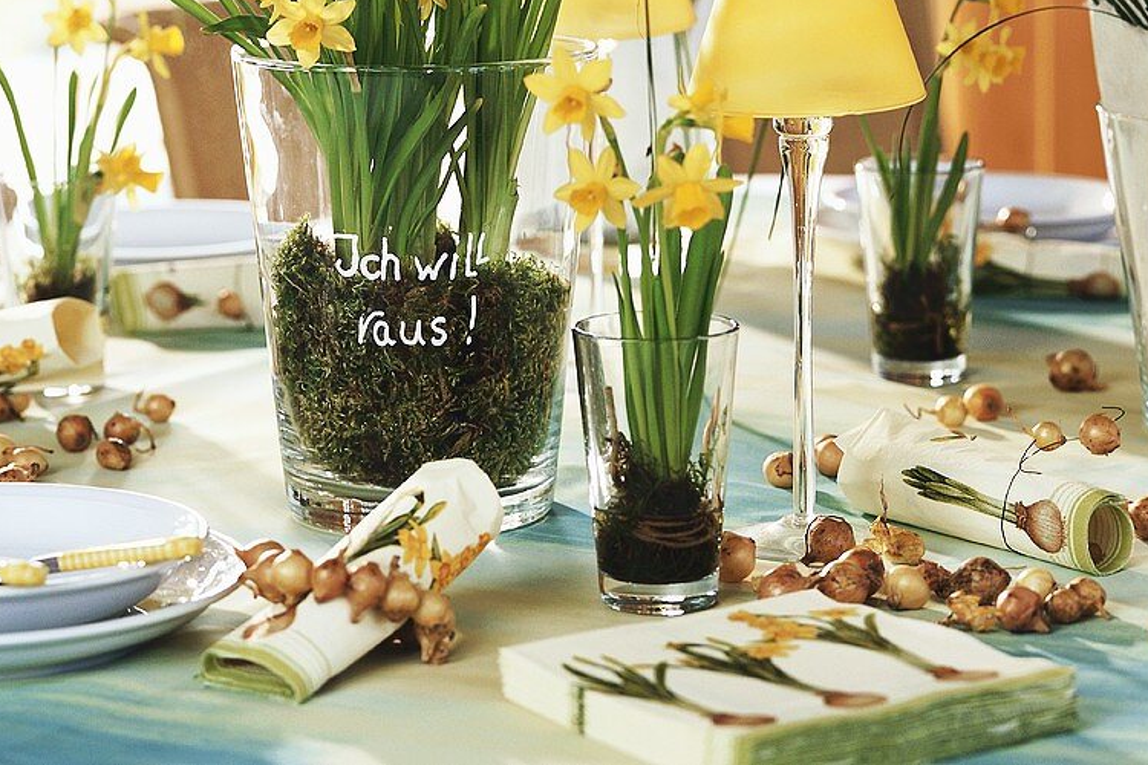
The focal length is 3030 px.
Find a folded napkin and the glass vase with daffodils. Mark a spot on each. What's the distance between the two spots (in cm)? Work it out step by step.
Folded napkin: at (371, 540), depth ≈ 132.9 cm
Glass vase with daffodils: at (409, 81), depth ≈ 145.8 cm
Gap in the image plane ≈ 20.2 cm
Depth gap = 145.8 - 132.9 = 12.9 cm
Distance = √(gap in the image plane² + depth gap²) = √(20.2² + 12.9²) = 24.0 cm
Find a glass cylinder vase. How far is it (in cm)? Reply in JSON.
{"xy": [407, 277], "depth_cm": 146.2}
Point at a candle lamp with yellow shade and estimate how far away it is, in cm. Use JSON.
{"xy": [802, 81], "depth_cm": 141.9}
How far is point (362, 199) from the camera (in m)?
1.467
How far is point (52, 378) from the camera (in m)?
1.778
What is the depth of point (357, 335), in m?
1.461
